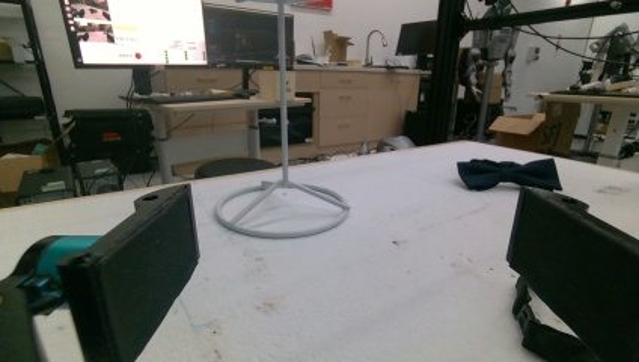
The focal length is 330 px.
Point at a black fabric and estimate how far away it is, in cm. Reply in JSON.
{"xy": [483, 172], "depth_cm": 42.6}
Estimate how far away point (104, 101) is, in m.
2.542
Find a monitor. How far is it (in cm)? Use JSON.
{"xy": [125, 33], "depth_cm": 140.0}
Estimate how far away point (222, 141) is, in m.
1.934
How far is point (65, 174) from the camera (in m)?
1.354
